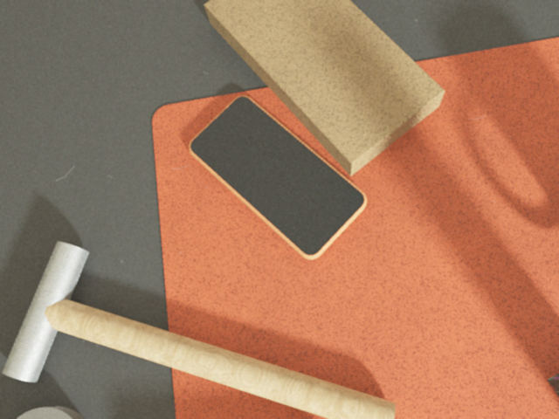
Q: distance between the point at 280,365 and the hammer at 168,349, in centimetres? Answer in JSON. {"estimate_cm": 8.9}
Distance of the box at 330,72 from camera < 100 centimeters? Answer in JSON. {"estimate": true}
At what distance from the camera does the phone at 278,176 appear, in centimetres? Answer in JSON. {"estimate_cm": 47.9}
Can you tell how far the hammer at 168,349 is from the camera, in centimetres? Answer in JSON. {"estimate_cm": 42.6}
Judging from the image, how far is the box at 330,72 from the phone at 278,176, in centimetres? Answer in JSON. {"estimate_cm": 10.1}
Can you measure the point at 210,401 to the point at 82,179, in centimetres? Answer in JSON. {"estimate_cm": 22.8}
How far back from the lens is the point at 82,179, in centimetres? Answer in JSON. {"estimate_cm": 50.5}
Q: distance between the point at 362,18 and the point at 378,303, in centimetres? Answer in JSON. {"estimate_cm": 24.9}
